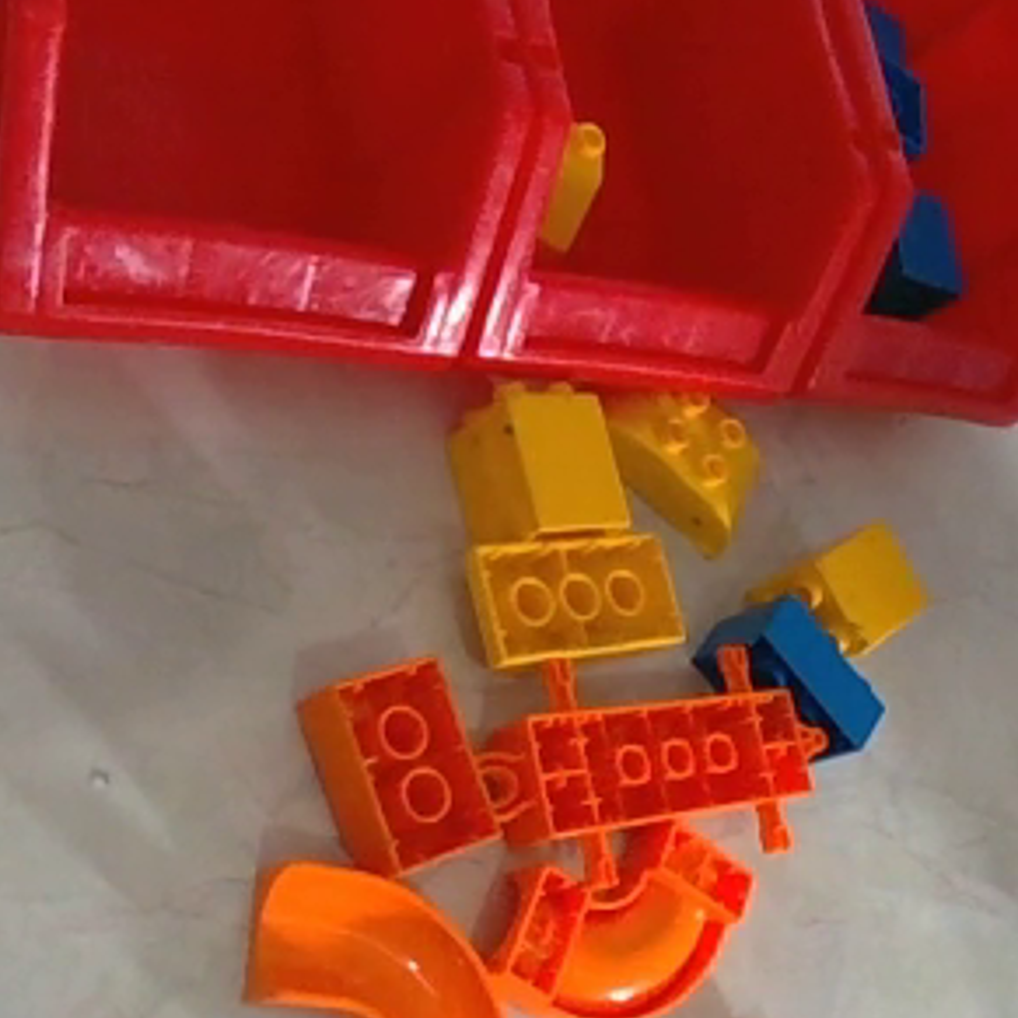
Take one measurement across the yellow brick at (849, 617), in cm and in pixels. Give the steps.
Real span ≈ 3.2 cm
Edge pixels: (817, 557), (867, 650)
Span in pixels = √((867 − 817)² + (650 − 557)²) = 106 px
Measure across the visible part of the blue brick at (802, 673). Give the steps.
Real span ≈ 5.4 cm
Edge pixels: (725, 621), (876, 723)
Span in pixels = √((876 − 725)² + (723 − 621)²) = 182 px
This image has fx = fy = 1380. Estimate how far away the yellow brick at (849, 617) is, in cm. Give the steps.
Distance = focal length × real span ÷ span in pixels = 1380 × 3.2 ÷ 106 = 41.7 cm
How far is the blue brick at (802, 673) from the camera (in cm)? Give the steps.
Distance = focal length × real span ÷ span in pixels = 1380 × 5.4 ÷ 182 = 40.9 cm
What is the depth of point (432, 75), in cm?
33.4
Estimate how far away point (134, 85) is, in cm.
35.3
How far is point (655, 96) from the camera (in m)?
0.45
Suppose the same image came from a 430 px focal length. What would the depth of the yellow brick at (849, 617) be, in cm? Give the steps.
Distance = focal length × real span ÷ span in pixels = 430 × 3.2 ÷ 106 = 13.0 cm
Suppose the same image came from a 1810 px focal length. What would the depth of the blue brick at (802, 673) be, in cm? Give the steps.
Distance = focal length × real span ÷ span in pixels = 1810 × 5.4 ÷ 182 = 53.7 cm
